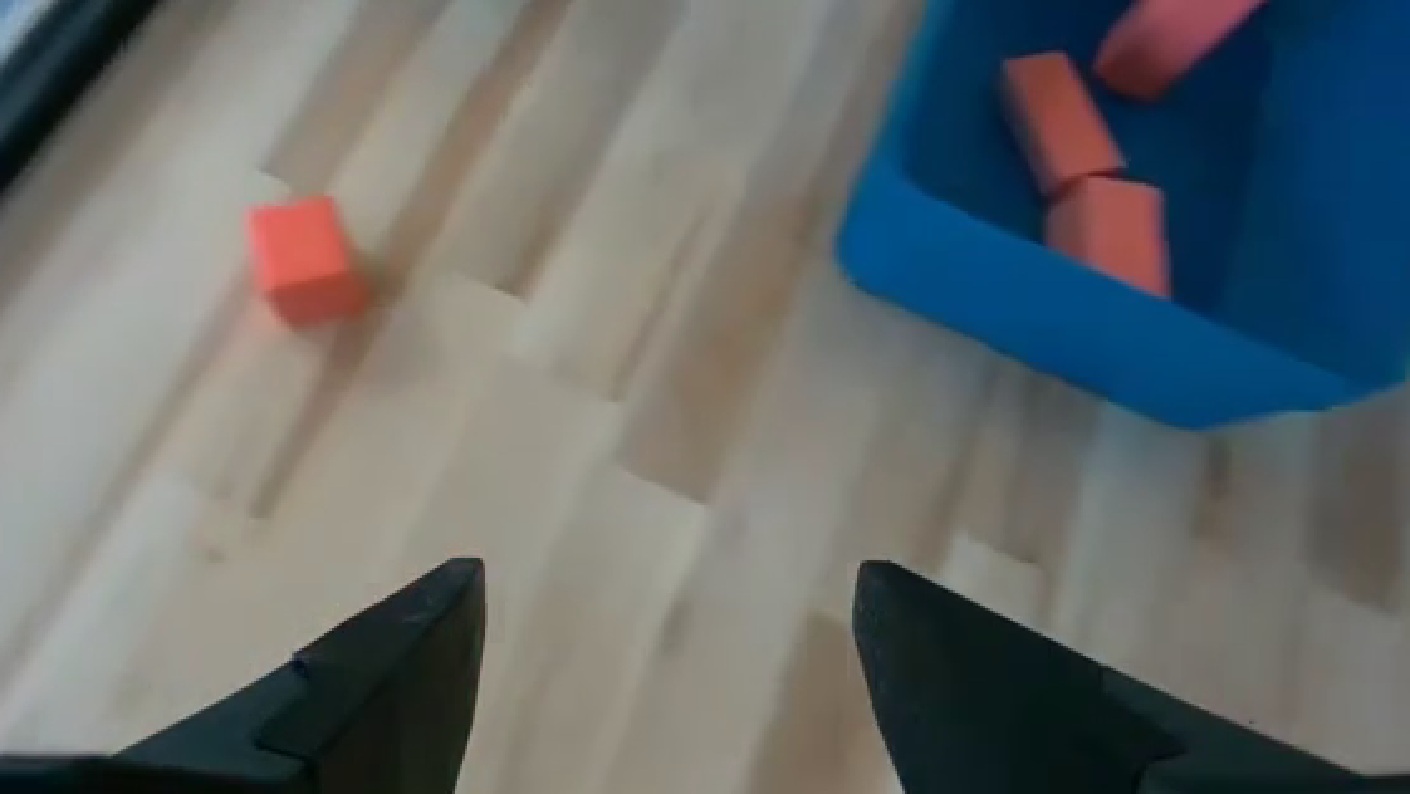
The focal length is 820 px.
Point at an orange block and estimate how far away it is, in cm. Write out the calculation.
Location: (1054, 116)
Endpoints: (1019, 137), (1092, 103)
Apparent size = √((1092 - 1019)² + (137 - 103)²) = 81 px
Real size ≈ 3.2 cm
Distance from the camera = focal length × real size / apparent size = 820 × 3.2 / 81 = 32.4 cm
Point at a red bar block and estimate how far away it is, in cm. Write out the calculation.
Location: (1104, 217)
Endpoints: (1058, 198), (1168, 248)
Apparent size = √((1168 - 1058)² + (248 - 198)²) = 121 px
Real size ≈ 4.4 cm
Distance from the camera = focal length × real size / apparent size = 820 × 4.4 / 121 = 29.8 cm
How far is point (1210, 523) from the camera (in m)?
0.310
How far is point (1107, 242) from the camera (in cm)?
30.4
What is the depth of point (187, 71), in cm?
30.9
